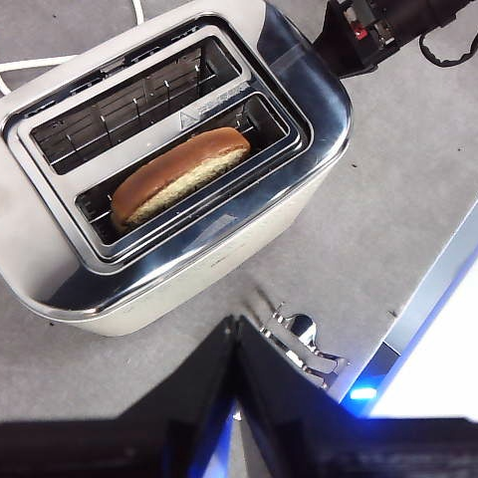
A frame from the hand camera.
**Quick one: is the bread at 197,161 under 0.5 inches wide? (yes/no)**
no

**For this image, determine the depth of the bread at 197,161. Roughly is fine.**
10 inches

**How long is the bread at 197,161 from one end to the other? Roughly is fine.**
4 inches

